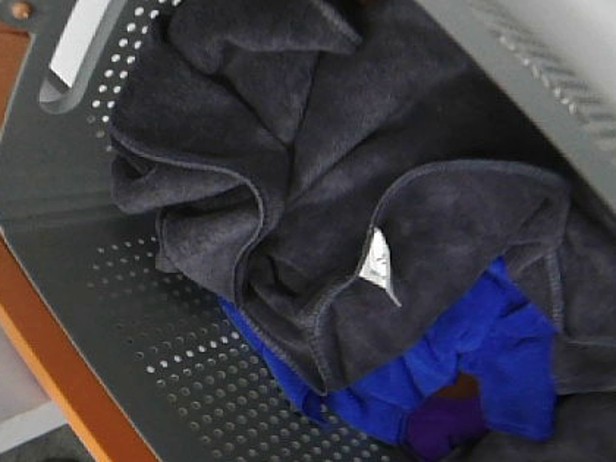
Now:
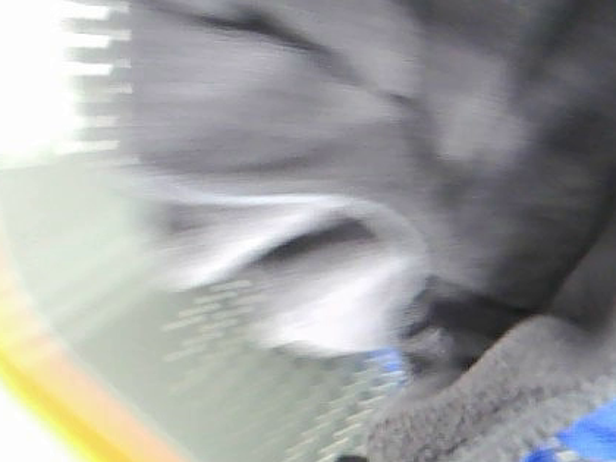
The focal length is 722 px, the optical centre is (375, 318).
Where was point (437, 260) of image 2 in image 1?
[283, 248]
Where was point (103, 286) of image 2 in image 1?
[60, 208]
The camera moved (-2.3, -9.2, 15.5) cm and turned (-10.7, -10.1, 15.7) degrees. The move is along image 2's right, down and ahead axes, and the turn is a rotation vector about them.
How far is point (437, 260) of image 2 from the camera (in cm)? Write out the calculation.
In image 1: (283, 248)
Lens distortion: small
Without the rotation = (283, 248) rotated by (10.7, 10.1, -15.7) degrees = (374, 122)
Disparity in y = 122 - 260 = -138 px
Pixels from centre = 122 - 318 = -196 px
Depth = (focal length × move down - pixels from centre × move ahead) / disparity = (722 × (-9.2) - (-196) × 15.5) / (-138) = (-6642.4 - (-3038)) / (-138) = -3604.4 / (-138) = 26.1 cm
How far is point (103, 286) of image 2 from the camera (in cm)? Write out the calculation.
In image 1: (60, 208)
Lens distortion: small
Without the rotation = (60, 208) rotated by (10.7, 10.1, -15.7) degrees = (158, 149)
Disparity in y = 149 - 286 = -137 px
Pixels from centre = 149 - 318 = -169 px
Depth = (focal length × move down - pixels from centre × move ahead) / disparity = (722 × (-9.2) - (-169) × 15.5) / (-137) = (-6642.4 - (-2619.5)) / (-137) = -4022.9 / (-137) = 29.4 cm
